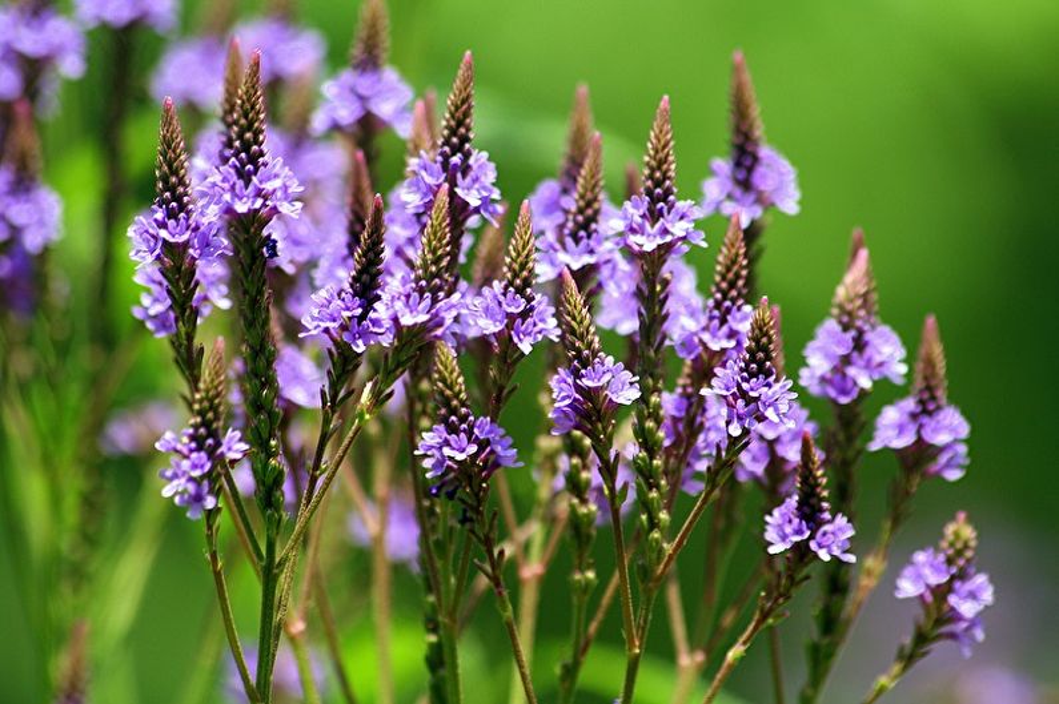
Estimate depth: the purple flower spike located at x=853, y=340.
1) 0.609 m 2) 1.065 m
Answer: 1
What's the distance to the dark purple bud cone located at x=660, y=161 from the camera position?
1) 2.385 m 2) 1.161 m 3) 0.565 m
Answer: 3
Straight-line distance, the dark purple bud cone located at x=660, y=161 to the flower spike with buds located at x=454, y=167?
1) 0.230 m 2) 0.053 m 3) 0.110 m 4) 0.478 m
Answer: 2
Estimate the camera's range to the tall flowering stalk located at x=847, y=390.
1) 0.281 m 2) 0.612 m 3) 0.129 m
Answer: 2
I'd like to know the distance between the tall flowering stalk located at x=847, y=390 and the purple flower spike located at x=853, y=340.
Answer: 0.014 m
